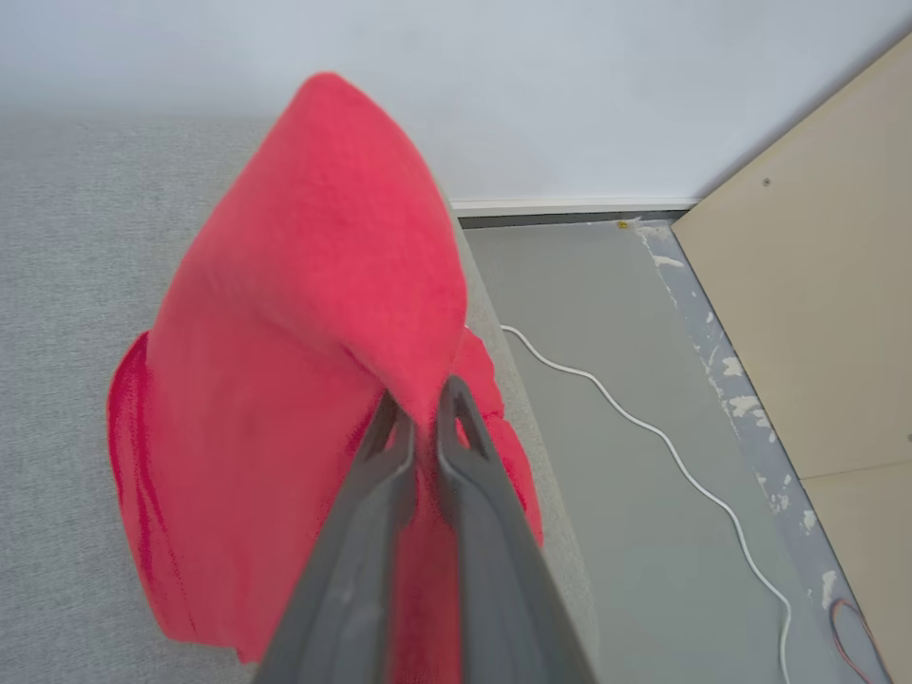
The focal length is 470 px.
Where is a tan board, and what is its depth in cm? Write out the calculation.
Position in the image: (865, 245)
Opposite edges: (862, 74), (862, 467)
Apparent span = 467 - 74 = 393 px
Real span ≈ 63.1 cm
Depth = focal length × real span / apparent span = 470 × 63.1 / 393 = 75.5 cm
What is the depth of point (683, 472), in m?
0.857
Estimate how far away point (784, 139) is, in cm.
80.8
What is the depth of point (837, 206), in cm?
72.9
